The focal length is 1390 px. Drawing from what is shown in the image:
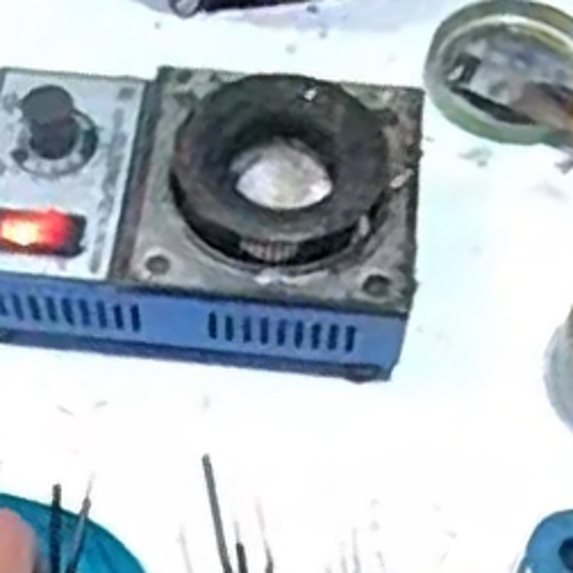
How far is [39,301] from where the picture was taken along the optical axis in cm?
44.8

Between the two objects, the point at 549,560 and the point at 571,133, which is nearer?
the point at 549,560

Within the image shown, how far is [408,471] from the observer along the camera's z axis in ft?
1.482

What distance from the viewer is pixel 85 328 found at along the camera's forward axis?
1.489ft

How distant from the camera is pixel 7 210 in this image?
45.1 cm

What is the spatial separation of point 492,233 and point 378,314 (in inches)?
3.20

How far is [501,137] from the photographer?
1.737ft

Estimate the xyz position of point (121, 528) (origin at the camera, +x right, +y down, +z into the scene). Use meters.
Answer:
(-0.052, 0.076, 0.431)

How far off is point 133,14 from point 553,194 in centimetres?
18.2

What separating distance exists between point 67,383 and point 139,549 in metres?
0.070

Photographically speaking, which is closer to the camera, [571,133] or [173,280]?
[173,280]

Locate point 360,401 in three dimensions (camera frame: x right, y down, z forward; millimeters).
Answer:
(24, 38, 463)

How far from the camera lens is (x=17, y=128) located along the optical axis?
473mm

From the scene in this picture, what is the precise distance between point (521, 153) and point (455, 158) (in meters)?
0.025

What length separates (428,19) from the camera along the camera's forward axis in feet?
1.841

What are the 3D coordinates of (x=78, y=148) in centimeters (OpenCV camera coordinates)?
(-7.0, -4.7, 46.8)

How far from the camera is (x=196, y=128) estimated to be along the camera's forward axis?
446mm

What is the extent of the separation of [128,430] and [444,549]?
0.109m

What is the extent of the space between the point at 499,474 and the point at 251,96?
5.80 inches

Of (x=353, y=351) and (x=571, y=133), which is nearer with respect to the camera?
(x=353, y=351)

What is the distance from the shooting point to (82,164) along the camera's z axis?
465mm
